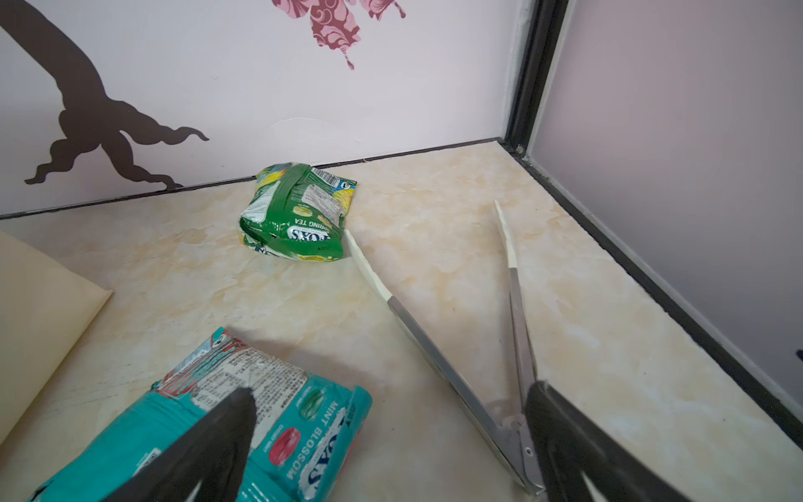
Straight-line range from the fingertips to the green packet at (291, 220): 21 centimetres.
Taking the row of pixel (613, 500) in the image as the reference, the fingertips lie above it.
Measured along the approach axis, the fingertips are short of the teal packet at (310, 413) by 5 centimetres.
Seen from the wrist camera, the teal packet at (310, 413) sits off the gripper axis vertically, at 8 centimetres down.
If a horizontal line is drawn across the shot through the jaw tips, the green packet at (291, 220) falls above it.
